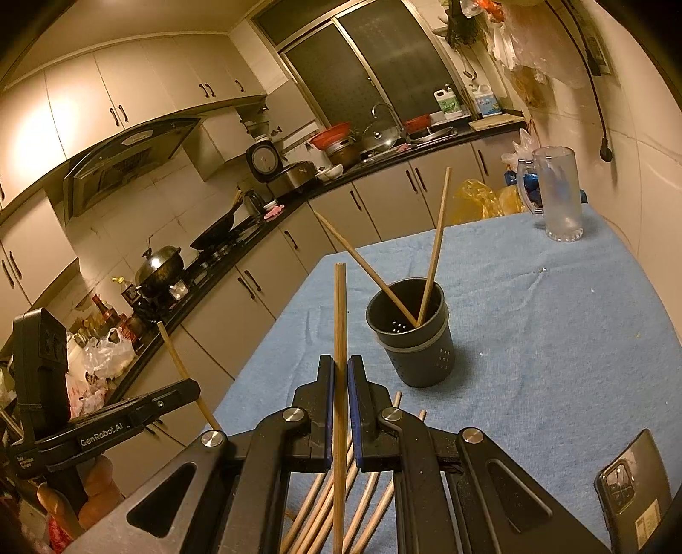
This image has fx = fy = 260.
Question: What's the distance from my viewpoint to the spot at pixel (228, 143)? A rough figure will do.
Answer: 142cm.

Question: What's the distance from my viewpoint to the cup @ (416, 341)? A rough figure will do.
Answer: 23cm.

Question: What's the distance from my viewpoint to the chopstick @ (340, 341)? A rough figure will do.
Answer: 12cm.

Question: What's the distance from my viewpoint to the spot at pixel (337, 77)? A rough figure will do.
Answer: 148cm.

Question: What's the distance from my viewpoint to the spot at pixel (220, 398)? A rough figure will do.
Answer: 98cm.

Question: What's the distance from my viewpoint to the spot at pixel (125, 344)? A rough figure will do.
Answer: 75cm.

